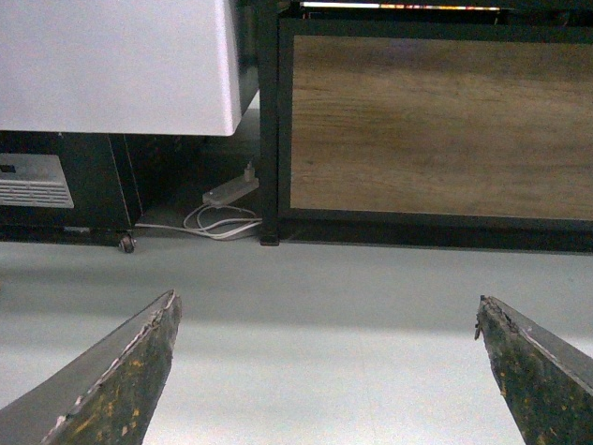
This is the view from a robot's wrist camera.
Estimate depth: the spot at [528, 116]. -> 807mm
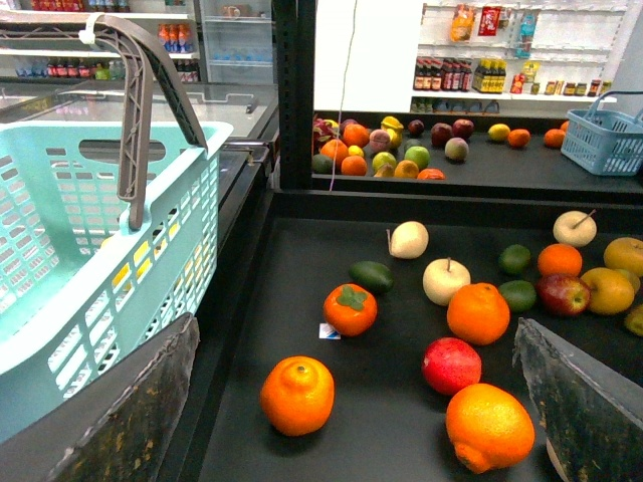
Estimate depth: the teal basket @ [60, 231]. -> 510mm
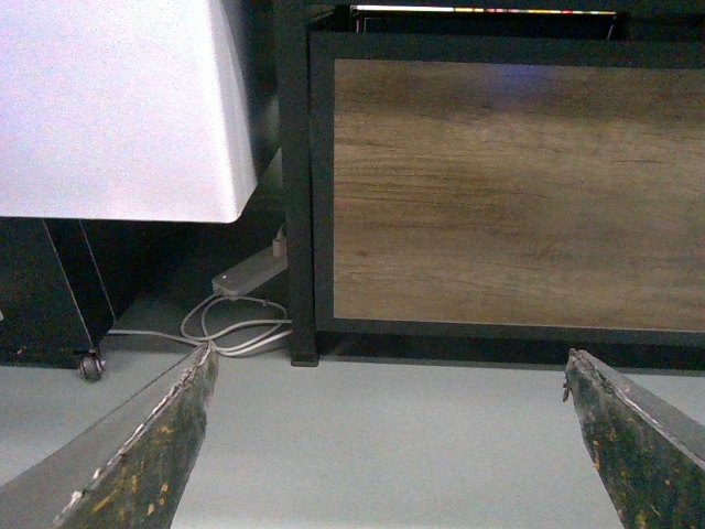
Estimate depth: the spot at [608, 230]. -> 631mm
